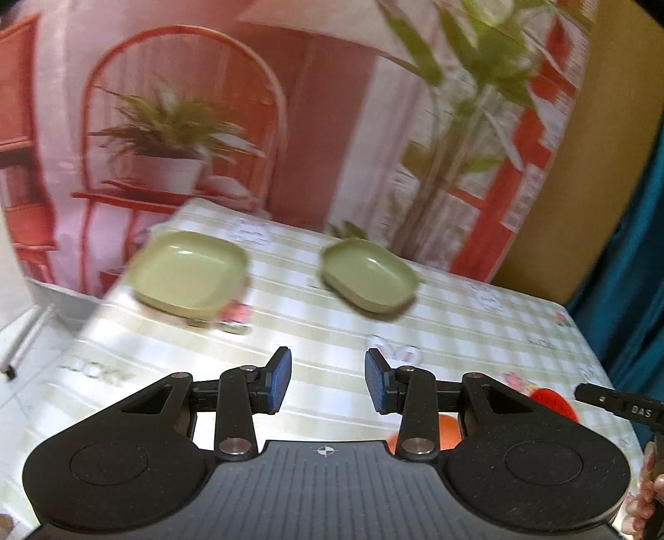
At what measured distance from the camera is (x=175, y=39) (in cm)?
34.2

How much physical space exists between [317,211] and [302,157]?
11.8 cm

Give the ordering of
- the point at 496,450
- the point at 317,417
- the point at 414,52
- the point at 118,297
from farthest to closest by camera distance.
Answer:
1. the point at 414,52
2. the point at 118,297
3. the point at 317,417
4. the point at 496,450

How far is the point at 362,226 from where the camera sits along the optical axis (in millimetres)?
618

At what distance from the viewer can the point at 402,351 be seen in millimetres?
392

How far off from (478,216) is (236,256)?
0.466 metres

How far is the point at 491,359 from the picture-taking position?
0.423m

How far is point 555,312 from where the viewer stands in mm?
614

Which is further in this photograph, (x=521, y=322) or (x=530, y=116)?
(x=521, y=322)

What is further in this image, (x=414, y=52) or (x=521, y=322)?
(x=521, y=322)

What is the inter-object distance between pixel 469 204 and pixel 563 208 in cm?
27.2

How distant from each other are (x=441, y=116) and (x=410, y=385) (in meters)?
0.507

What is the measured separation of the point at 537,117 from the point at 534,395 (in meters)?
0.484

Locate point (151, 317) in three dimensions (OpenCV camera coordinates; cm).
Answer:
(-20.5, 4.4, 32.0)

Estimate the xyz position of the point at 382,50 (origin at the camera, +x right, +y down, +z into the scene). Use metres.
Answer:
(0.086, -0.357, 0.380)

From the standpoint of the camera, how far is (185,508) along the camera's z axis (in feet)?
0.127

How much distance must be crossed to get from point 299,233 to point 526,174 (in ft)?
1.536

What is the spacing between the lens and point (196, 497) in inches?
1.66

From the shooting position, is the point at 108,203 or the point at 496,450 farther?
the point at 108,203

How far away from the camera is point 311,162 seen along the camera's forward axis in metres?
0.530

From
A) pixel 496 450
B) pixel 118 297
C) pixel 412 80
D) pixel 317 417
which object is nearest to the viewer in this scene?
pixel 496 450

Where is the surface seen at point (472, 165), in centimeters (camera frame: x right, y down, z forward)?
(27.0, -21.3, 50.3)

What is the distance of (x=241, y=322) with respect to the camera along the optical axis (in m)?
0.360
